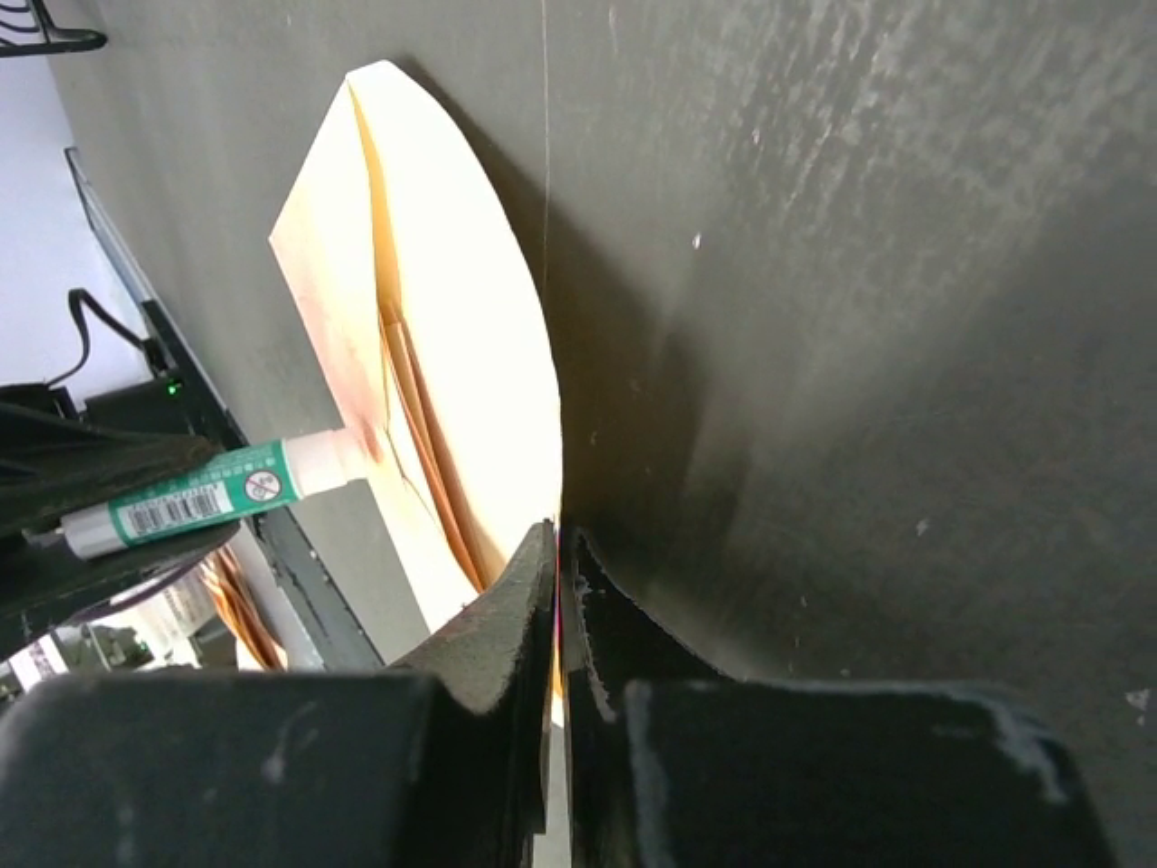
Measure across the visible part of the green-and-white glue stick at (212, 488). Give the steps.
True size ≈ 1.7 cm
Endpoints: (206, 464), (222, 521)
Apparent size = √((222 - 206)² + (521 - 464)²) = 59 px
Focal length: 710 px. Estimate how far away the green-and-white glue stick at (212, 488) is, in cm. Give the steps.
Depth = focal length × true size / apparent size = 710 × 1.7 / 59 = 20.5 cm
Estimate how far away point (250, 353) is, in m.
0.34
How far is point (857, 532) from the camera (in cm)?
9.3
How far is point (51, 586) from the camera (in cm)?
18.6
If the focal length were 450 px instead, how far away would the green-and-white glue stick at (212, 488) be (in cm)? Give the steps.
Depth = focal length × true size / apparent size = 450 × 1.7 / 59 = 13.0 cm
